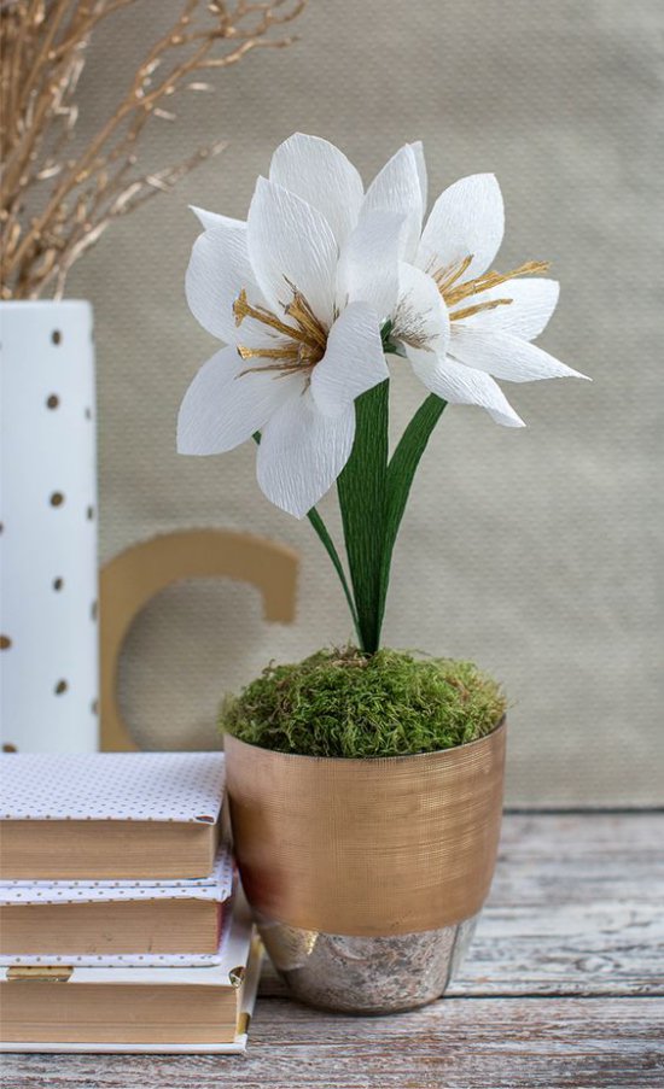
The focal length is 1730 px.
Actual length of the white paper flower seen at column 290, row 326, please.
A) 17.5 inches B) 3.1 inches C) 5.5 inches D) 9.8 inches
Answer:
C
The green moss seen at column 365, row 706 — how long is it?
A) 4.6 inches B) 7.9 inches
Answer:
A
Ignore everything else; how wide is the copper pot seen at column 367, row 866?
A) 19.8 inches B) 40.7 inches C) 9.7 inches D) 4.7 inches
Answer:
D
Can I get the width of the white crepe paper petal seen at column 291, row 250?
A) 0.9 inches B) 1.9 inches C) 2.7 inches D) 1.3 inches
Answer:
D
